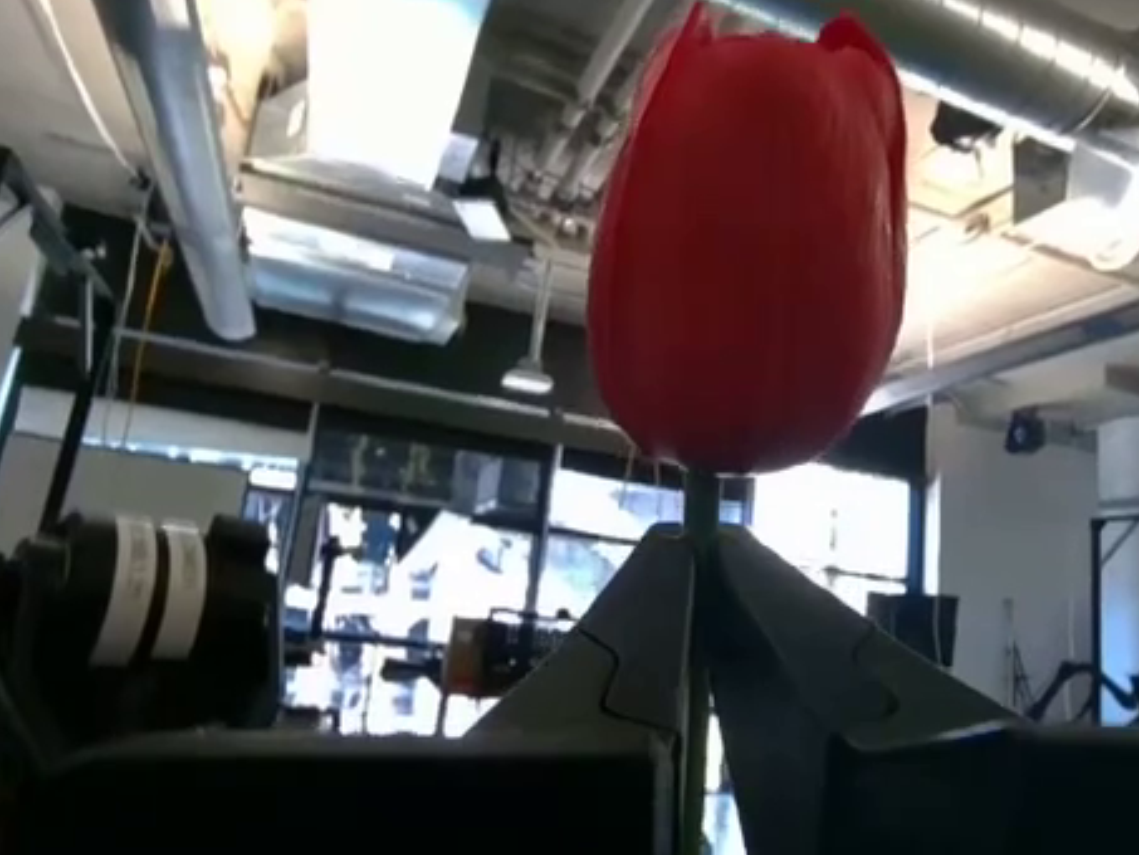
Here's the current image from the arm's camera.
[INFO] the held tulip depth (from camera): 4 in
